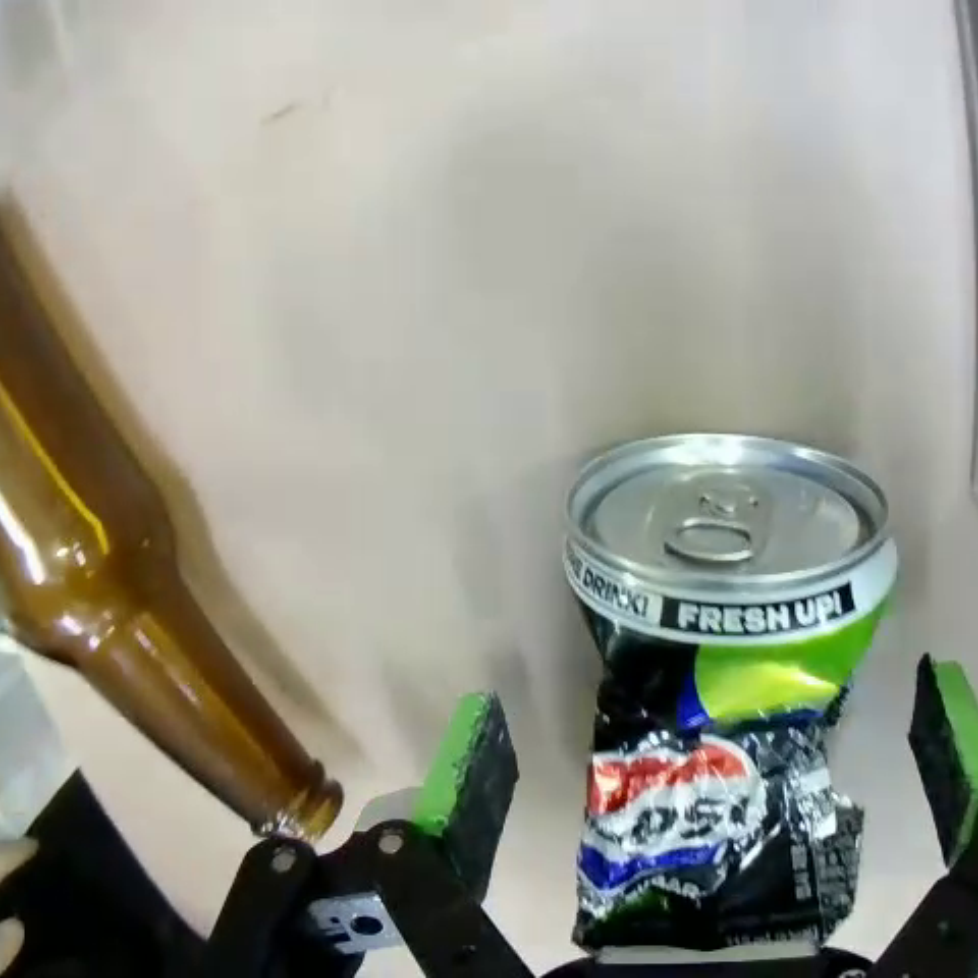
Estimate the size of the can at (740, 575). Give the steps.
Real span ≈ 5.0 cm
Edge pixels: (576, 593), (898, 558)
Span in pixels = sqrt((898 - 576)^2 + (593 - 558)^2) = 324 px
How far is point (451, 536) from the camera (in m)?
0.162
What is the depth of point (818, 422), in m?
0.140
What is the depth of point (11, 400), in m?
0.131
